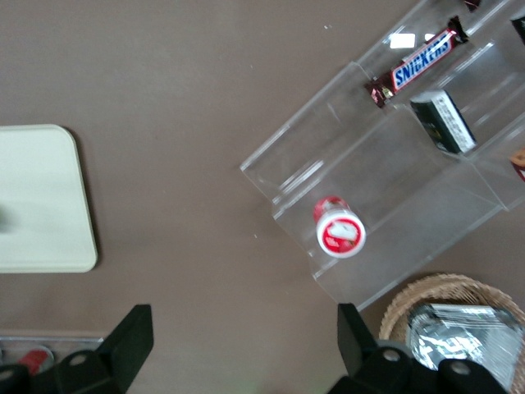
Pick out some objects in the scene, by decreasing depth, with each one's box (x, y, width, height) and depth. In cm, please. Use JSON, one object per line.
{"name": "clear plastic tray", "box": [0, 334, 103, 31], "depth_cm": 64.6}
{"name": "white red round container", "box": [18, 346, 36, 30], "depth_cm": 61.4}
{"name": "white plastic board", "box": [0, 125, 97, 148], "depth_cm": 57.1}
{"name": "woven basket", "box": [379, 274, 146, 120], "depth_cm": 52.3}
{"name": "silver foil package", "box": [407, 304, 117, 86], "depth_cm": 50.2}
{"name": "clear plastic tray", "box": [241, 0, 284, 308], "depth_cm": 47.5}
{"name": "Snickers candy bar", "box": [365, 16, 103, 92], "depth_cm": 44.0}
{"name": "white red round container", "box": [313, 196, 54, 63], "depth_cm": 36.3}
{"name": "small black box", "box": [410, 90, 66, 63], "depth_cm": 34.9}

